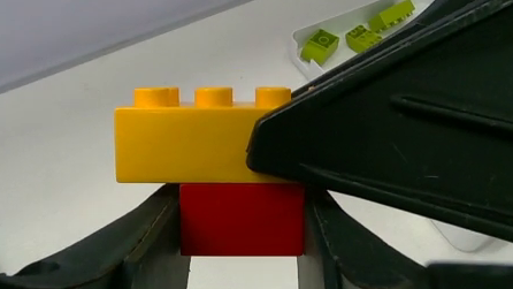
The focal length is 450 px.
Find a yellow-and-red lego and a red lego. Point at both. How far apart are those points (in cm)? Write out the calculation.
Yellow-and-red lego: pixel (169, 141), depth ≈ 11.2 cm
Red lego: pixel (229, 219), depth ≈ 11.7 cm
Offset across the image ≈ 2.5 cm
Depth offset = 11.7 − 11.2 = 0.5 cm
Total distance = √(offset across the image² + depth offset²) = √(2.5² + 0.5²) = 2.5 cm
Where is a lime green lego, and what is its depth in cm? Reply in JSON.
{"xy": [321, 45], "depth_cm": 60.2}
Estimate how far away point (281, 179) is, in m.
0.113
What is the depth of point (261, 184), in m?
0.114
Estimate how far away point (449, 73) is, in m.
0.098
